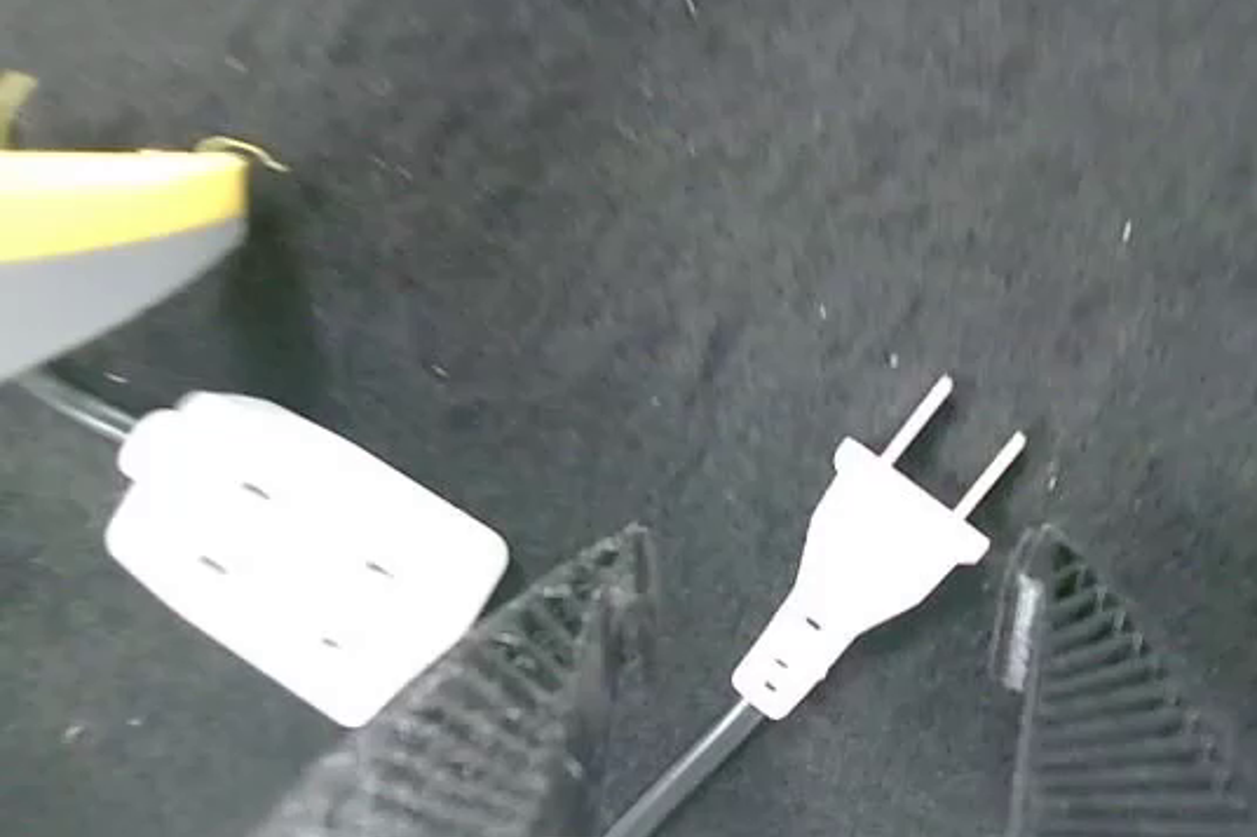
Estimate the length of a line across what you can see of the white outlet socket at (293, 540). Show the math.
True size ≈ 3.4 cm
Endpoints: (226, 647), (355, 443)
Size in pixels = √((355 - 226)² + (647 - 443)²) = 241 px
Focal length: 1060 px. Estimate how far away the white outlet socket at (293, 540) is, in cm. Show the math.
Depth = focal length · true size / size in pixels = 1060 · 3.4 / 241 = 15.0 cm
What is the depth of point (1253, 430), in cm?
15.3
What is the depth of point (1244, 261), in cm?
15.3
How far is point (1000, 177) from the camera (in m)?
0.157
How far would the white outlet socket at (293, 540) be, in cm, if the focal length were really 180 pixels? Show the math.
Depth = focal length · true size / size in pixels = 180 · 3.4 / 241 = 2.5 cm
